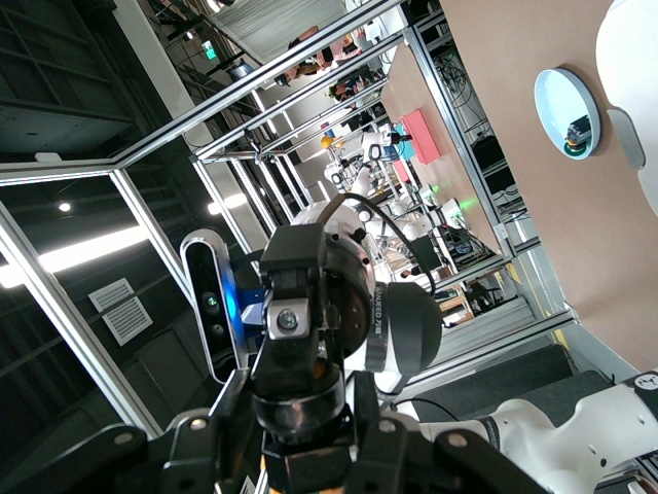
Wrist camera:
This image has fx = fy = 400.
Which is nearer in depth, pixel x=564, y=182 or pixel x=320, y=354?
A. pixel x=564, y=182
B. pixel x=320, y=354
B. pixel x=320, y=354
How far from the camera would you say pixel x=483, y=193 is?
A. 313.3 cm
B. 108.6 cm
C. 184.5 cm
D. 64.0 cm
C. 184.5 cm
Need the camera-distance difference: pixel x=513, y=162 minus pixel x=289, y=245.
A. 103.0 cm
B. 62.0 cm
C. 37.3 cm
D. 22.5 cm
A. 103.0 cm
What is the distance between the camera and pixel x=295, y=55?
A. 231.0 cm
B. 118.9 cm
B. 118.9 cm
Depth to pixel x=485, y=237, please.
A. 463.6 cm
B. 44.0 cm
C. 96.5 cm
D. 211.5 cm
D. 211.5 cm
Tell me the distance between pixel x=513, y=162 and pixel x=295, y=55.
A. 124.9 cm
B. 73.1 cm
B. 73.1 cm
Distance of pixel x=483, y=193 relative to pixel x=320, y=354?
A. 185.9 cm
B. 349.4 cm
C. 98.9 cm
A. 185.9 cm
